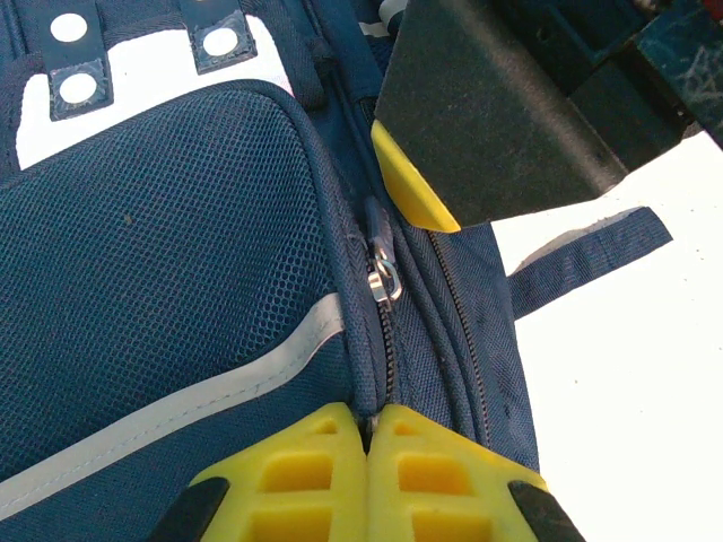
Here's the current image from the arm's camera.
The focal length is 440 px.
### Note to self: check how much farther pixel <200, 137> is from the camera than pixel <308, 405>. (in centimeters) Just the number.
2.9

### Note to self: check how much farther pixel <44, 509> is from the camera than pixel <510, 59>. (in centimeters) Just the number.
3.7

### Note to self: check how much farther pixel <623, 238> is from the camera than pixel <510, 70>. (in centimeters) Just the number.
17.2

